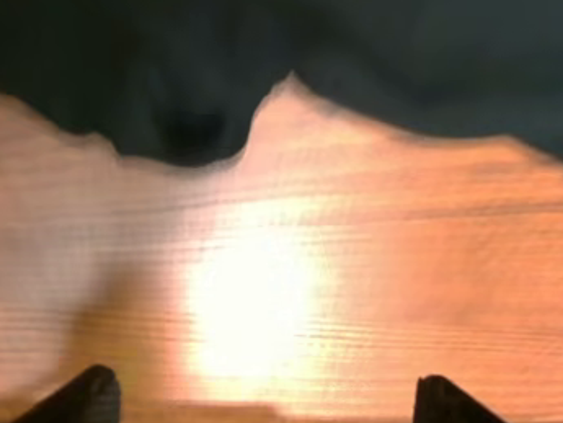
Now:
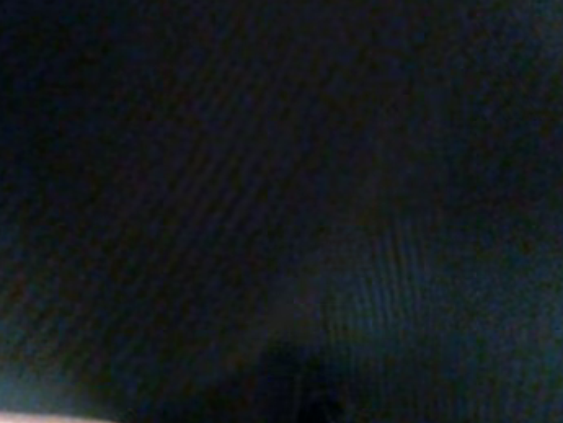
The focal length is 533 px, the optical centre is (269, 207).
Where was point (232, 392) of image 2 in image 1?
on the gripper
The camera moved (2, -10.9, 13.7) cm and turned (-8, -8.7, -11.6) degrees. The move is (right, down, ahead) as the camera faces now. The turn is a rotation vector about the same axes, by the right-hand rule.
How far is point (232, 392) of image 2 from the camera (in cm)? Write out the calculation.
Match in image 1: it moves with the camera, so can't triangulate
Depth ≈ 8.2 cm
